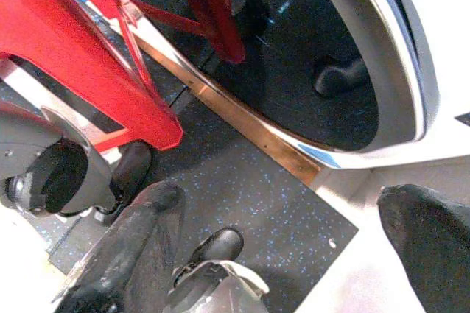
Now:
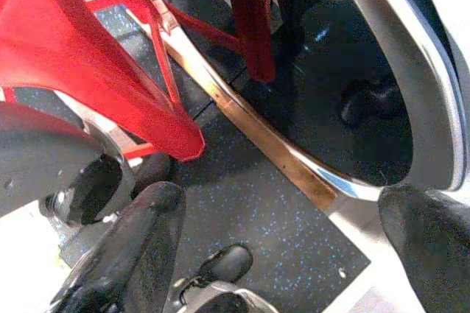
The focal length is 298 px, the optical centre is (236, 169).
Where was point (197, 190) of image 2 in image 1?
[181, 178]
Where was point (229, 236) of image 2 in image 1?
[218, 220]
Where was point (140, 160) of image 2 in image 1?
[117, 152]
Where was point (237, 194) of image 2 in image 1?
[221, 178]
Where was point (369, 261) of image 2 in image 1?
[357, 229]
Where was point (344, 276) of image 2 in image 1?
[334, 246]
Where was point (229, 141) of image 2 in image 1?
[207, 126]
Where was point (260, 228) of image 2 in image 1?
[248, 209]
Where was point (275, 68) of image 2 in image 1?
[245, 46]
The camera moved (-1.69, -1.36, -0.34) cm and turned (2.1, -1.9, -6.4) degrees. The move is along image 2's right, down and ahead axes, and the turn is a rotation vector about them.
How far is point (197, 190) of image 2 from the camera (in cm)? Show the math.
Match in image 1: (181, 178)
Lens distortion: small
Corrected for the turn = (181, 178) rotated by (-2.1, 1.9, 6.4) degrees = (190, 183)
Disparity in x = 190 - 197 = -7 px, too small to triangulate
Depth by eye ≈ 65.9 cm
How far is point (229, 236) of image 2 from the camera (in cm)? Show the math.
Match in image 1: (218, 220)
Lens distortion: small
Corrected for the turn = (218, 220) rotated by (-2.1, 1.9, 6.4) degrees = (222, 229)
Disparity in x = 222 - 229 = -7 px, too small to triangulate
Depth by eye ≈ 64.7 cm
